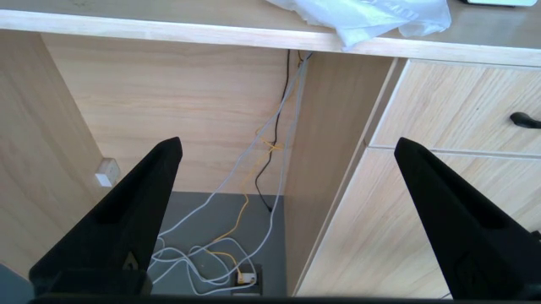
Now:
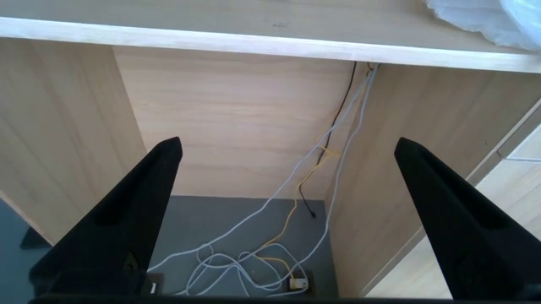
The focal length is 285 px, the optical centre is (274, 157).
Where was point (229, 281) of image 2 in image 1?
[176, 275]
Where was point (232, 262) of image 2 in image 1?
[181, 256]
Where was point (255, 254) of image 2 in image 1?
[206, 248]
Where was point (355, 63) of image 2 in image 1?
[289, 54]
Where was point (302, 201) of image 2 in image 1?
[258, 196]
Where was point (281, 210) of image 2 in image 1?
[233, 205]
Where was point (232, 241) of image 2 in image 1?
[184, 235]
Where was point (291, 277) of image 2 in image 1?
[238, 271]
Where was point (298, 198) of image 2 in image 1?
[253, 193]
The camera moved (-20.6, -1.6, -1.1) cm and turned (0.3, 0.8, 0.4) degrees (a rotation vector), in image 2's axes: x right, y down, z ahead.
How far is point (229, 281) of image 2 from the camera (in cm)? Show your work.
Match in image 1: (176, 275)
Lens distortion: small
Without the rotation = (176, 275) rotated by (-0.3, -0.8, -0.4) degrees = (172, 278)
Shift in x = 172 - 229 = -57 px
Pixels from centre = 172 - 274 = -102 px
Depth = (focal length * move right - pixels from centre * move ahead) / shift = (285 * (-20.6) - (-102) * (-1.1)) / (-57) = (-5871 - 112.2) / (-57) = -5983.2 / (-57) = 105.0 cm
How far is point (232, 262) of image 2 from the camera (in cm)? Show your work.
Match in image 1: (181, 256)
Lens distortion: small
Without the rotation = (181, 256) rotated by (-0.3, -0.8, -0.4) degrees = (177, 259)
Shift in x = 177 - 232 = -55 px
Pixels from centre = 177 - 274 = -97 px
Depth = (focal length * move right - pixels from centre * move ahead) / shift = (285 * (-20.6) - (-97) * (-1.1)) / (-55) = (-5871 - 106.7) / (-55) = -5977.7 / (-55) = 108.7 cm
